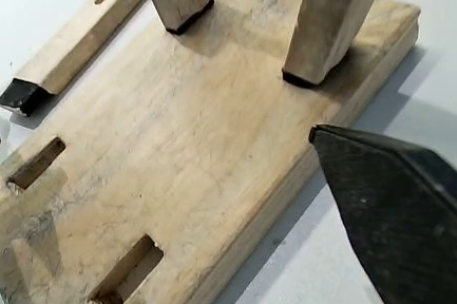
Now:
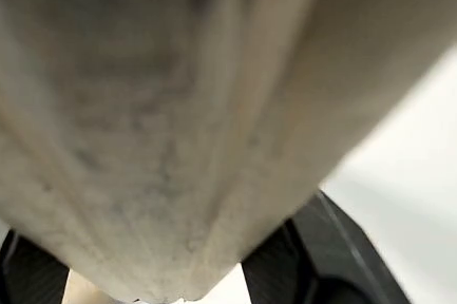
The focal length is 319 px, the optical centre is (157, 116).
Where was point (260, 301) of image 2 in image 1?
on the gripper
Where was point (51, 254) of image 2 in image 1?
on the gripper
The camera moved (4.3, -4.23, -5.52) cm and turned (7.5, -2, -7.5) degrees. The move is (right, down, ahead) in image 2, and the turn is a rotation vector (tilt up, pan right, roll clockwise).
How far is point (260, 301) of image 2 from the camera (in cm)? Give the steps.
Same point in image 1: it moves with the camera, so can't triangulate
Depth by eye ≈ 7.2 cm
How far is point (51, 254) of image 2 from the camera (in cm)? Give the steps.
Same point in image 1: it moves with the camera, so can't triangulate
Depth by eye ≈ 7.2 cm
